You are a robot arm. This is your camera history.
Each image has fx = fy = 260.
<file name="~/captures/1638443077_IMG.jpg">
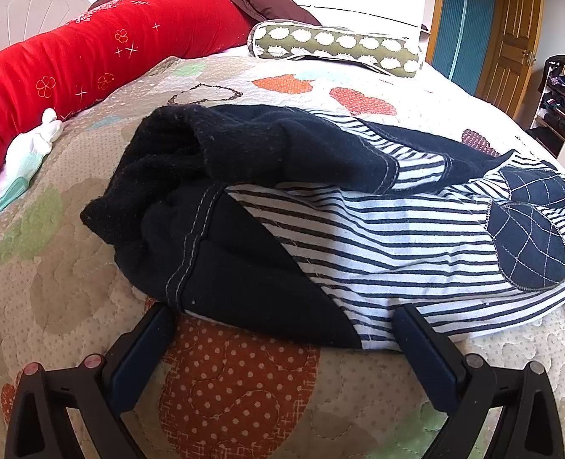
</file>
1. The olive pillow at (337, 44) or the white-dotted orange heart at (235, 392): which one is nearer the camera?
the white-dotted orange heart
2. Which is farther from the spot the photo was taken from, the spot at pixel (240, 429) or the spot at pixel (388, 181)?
the spot at pixel (388, 181)
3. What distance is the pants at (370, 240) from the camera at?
5 inches
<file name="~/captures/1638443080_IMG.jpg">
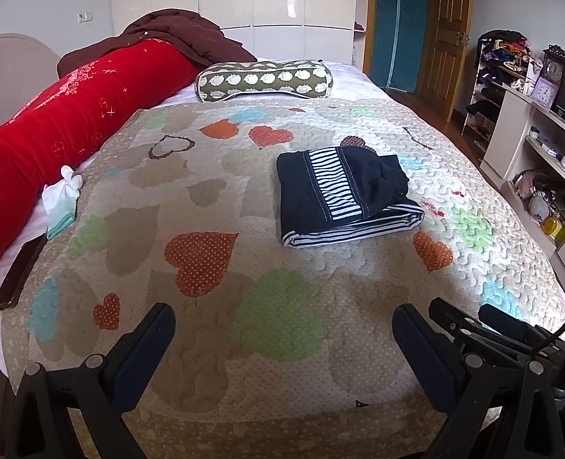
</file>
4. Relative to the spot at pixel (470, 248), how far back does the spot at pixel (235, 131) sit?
9 inches
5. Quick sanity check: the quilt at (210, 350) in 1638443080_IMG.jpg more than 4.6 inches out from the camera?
yes
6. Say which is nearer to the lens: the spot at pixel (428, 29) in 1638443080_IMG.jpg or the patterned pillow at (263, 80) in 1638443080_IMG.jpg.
the patterned pillow at (263, 80) in 1638443080_IMG.jpg
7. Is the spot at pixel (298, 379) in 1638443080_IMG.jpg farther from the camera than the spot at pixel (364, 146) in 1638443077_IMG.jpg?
yes
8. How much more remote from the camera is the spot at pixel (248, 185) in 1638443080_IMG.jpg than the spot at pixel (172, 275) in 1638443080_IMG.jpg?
4 inches
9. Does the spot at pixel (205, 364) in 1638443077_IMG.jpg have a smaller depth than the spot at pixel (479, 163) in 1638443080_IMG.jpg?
yes
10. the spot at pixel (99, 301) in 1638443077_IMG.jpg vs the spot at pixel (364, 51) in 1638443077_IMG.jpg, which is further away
the spot at pixel (364, 51) in 1638443077_IMG.jpg
